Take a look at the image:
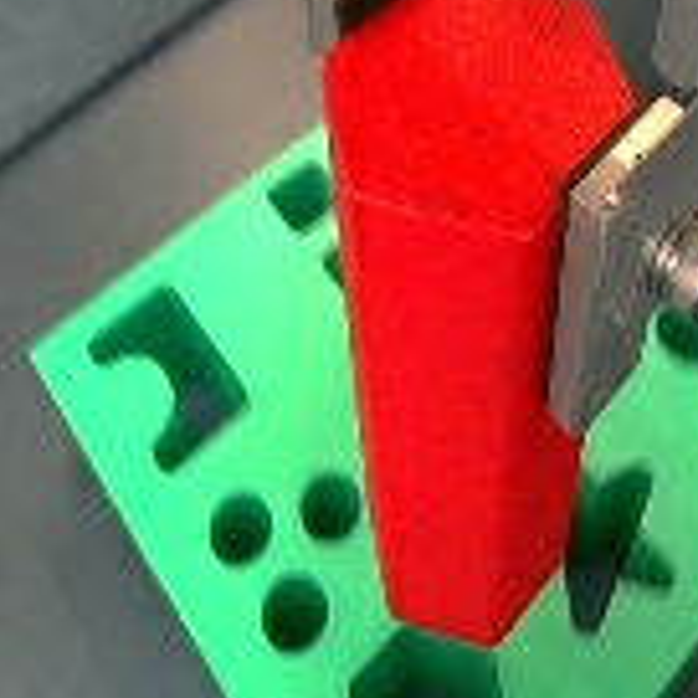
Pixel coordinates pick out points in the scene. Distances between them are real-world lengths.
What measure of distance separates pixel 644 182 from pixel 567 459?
57 millimetres

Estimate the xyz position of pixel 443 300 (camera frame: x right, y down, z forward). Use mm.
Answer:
(15, -5, 123)

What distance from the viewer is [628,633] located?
0.246 m

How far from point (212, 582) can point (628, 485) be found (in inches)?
5.84

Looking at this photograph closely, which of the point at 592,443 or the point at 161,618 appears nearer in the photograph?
the point at 592,443

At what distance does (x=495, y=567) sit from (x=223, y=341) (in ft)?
0.590

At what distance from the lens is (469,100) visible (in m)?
0.127

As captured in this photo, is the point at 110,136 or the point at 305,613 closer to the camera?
the point at 305,613

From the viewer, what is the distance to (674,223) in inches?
4.32

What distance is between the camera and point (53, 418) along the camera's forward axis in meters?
0.366

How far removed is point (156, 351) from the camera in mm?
344

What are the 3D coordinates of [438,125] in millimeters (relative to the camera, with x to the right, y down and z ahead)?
(14, -25, 124)

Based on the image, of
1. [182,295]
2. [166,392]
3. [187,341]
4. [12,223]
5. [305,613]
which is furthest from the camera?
[12,223]

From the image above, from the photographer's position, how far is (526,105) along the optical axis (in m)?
0.124

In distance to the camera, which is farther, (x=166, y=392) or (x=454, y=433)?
(x=166, y=392)

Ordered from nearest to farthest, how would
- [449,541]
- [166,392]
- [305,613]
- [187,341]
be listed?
[449,541], [305,613], [166,392], [187,341]

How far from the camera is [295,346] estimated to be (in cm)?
31.0

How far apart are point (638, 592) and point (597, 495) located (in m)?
0.033

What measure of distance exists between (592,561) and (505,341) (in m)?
0.206

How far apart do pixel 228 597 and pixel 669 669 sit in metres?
0.143

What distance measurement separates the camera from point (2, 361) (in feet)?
1.257

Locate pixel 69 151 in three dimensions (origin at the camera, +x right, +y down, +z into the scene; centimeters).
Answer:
(-14.6, -7.7, 44.8)

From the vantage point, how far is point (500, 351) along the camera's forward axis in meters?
0.124
